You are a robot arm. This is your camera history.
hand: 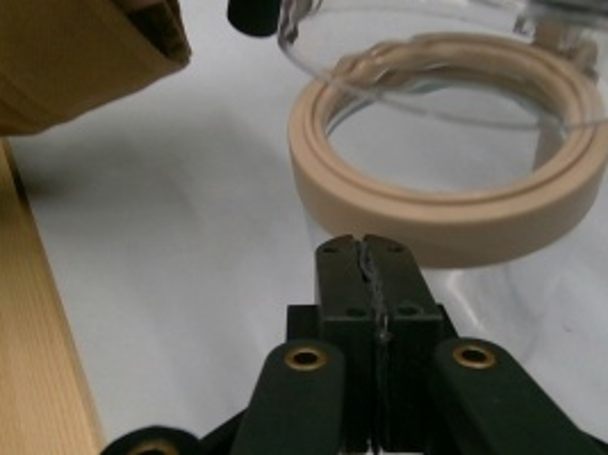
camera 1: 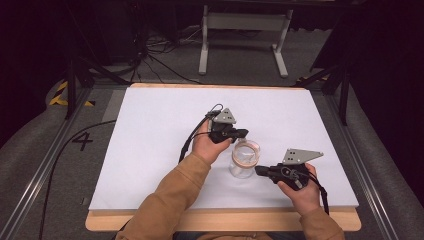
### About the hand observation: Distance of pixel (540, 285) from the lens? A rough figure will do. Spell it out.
Nineteen centimetres

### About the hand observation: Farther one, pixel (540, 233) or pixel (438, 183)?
Pixel (438, 183)

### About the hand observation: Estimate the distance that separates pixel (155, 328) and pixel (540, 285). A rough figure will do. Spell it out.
Fifteen centimetres

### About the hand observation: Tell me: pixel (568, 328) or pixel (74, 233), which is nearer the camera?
Pixel (568, 328)

